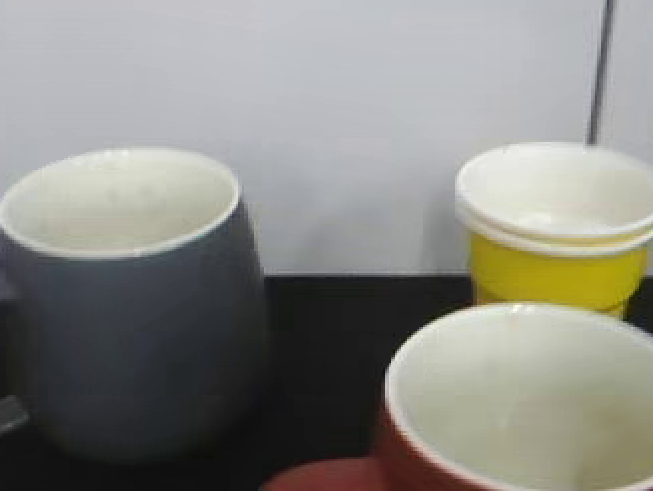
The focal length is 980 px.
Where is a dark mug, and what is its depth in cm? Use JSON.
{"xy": [131, 287], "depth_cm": 29.9}
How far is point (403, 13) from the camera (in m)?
0.38
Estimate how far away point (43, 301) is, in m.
0.30
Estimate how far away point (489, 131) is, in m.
0.41
